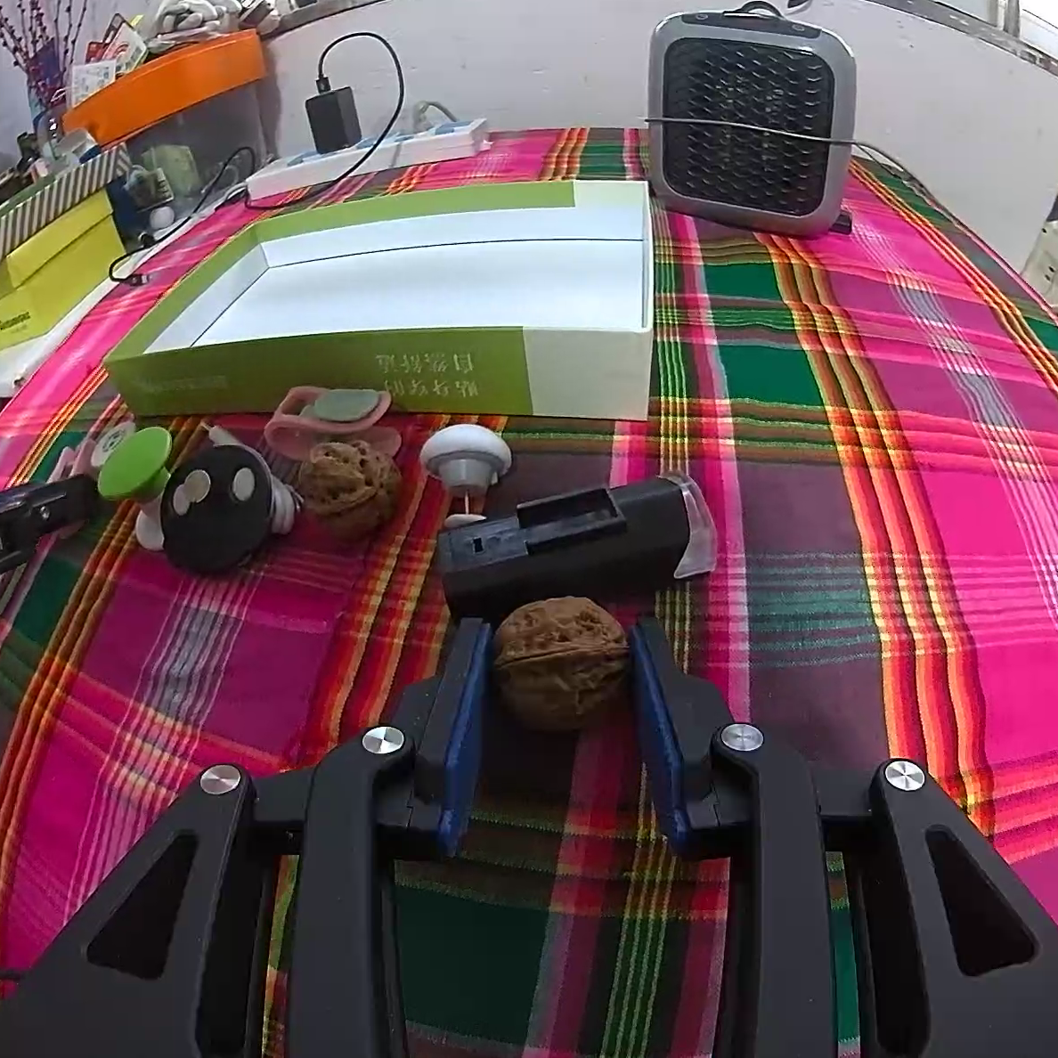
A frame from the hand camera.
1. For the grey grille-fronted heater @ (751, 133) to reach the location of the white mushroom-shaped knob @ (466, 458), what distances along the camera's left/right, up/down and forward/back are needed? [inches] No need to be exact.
left by 5 inches; down by 7 inches; back by 3 inches
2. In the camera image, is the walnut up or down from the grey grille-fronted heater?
down
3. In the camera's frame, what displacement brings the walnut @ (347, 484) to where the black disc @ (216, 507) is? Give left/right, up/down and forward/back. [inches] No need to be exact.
left by 2 inches; down by 0 inches; forward by 0 inches
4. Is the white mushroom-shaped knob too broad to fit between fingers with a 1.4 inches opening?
no
